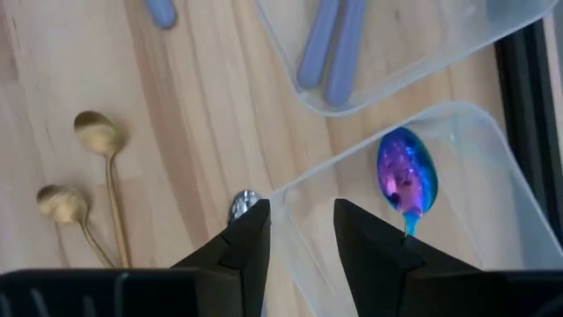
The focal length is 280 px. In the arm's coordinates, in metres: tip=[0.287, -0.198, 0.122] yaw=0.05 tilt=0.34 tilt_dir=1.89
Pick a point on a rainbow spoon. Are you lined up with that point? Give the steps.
Rainbow spoon: pixel (406, 176)
Spot straight below the gripper: (306, 178)
Gap right in the picture ≈ 0.072 m
Gap up in the picture ≈ 0.003 m
Picture right, in the arm's axes = (cos(yaw), sin(yaw)) = (cos(0.05), sin(0.05)) = (0.999, 0.050)
Picture up, in the arm's axes = (-sin(yaw), cos(yaw)) = (-0.050, 0.999)
Move = gap right × picture right + gap up × picture up = 0.072 × (0.999, 0.050) + 0.003 × (-0.050, 0.999) = (0.072, 0.007) m
New position = tip + move = (0.287, -0.198) + (0.072, 0.007) = (0.359, -0.191) m
Distance to move = √(0.072² + 0.007²) = 0.072 m
Lined up (within 0.02 m)? 0.072 ≥ 0.02, so no
